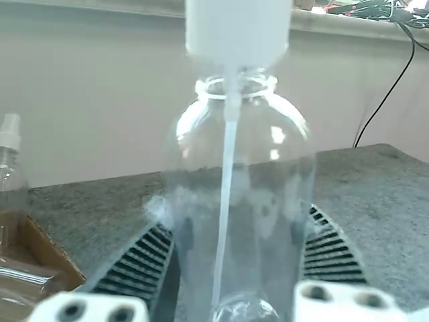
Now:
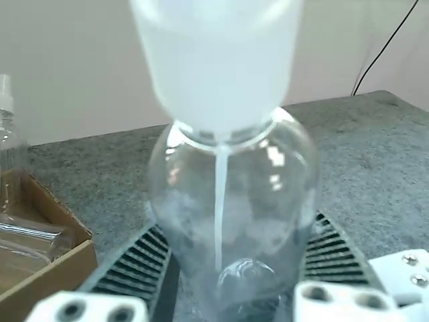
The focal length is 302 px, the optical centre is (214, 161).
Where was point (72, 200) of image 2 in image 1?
[67, 244]
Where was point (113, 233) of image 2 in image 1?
hidden
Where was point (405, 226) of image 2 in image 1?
[420, 279]
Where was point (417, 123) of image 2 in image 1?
[420, 175]
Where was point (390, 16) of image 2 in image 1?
[385, 76]
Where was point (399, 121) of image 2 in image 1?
[403, 172]
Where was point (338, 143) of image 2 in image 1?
[343, 193]
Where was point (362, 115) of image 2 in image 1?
[365, 166]
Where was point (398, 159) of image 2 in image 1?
[406, 210]
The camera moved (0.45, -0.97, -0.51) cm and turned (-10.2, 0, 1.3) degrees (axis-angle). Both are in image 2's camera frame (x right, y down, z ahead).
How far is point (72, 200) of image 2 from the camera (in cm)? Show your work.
Match in image 1: (67, 244)
Lens distortion: small
With the camera's turn undone = (67, 244) rotated by (10.2, 0, -1.3) degrees = (73, 191)
Disparity in y = 191 - 200 = -9 px, too small to triangulate
Estimated depth ≈ 30.4 cm
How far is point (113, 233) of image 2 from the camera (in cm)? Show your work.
Match in image 1: hidden, so can't triangulate
Estimated depth ≈ 27.5 cm
